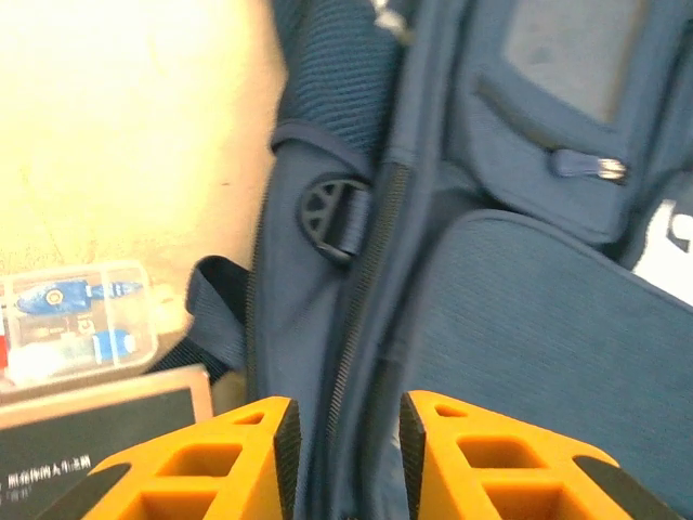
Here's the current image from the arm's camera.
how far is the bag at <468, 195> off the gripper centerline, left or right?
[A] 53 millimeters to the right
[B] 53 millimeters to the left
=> A
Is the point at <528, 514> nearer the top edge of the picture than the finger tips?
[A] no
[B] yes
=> A
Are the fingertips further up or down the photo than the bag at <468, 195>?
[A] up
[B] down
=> B
